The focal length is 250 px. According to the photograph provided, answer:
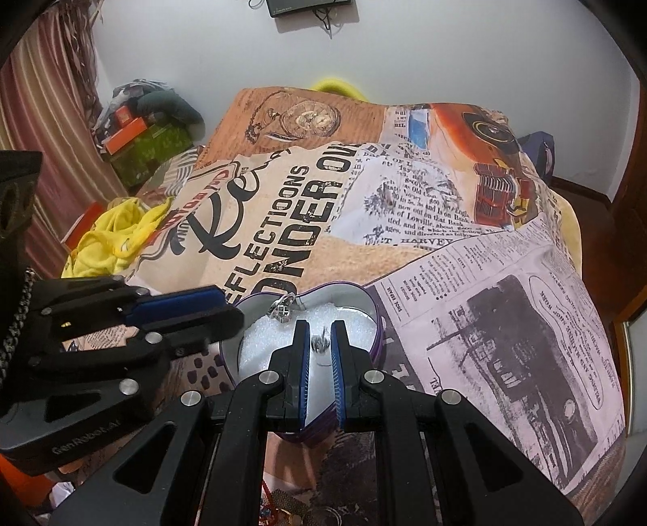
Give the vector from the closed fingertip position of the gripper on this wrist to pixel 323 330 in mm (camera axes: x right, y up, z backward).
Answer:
(4, -2, -22)

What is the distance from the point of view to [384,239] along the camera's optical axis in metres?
0.221

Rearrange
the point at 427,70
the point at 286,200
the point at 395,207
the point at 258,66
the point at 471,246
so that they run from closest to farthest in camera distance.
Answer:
1. the point at 471,246
2. the point at 395,207
3. the point at 286,200
4. the point at 427,70
5. the point at 258,66

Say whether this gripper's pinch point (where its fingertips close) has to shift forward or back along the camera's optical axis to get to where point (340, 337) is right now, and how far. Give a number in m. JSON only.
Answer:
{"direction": "back", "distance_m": 0.026}

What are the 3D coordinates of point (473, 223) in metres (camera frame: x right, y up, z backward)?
(0.170, 0.047, -0.227)

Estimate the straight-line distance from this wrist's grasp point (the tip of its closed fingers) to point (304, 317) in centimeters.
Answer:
3.3

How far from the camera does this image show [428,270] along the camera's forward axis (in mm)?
185

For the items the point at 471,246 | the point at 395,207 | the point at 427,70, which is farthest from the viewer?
the point at 427,70

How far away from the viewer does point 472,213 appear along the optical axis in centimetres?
23.8

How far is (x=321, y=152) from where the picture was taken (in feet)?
0.995

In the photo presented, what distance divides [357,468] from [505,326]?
5.30 inches

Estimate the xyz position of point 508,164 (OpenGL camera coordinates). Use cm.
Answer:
(38.5, 20.6, -35.6)

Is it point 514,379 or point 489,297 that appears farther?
point 489,297

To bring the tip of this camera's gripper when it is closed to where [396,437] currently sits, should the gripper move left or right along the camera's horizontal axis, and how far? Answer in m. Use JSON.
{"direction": "right", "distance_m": 0.020}

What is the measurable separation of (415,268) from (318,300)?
85 millimetres

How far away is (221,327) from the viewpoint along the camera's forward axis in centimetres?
11.3

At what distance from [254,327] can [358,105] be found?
66.5cm

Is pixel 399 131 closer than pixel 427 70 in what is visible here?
Yes

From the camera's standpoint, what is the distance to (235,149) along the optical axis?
1.564 ft

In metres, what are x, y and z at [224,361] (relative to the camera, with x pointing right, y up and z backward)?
(-0.056, -0.058, -0.140)

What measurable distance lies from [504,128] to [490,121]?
1.54 inches

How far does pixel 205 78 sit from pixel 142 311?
5.377 ft

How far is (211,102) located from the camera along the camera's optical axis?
1.233 m

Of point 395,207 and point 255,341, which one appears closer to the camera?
point 255,341

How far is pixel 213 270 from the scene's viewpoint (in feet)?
0.757

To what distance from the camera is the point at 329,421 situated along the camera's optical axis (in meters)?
0.109

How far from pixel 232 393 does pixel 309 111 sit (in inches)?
22.19
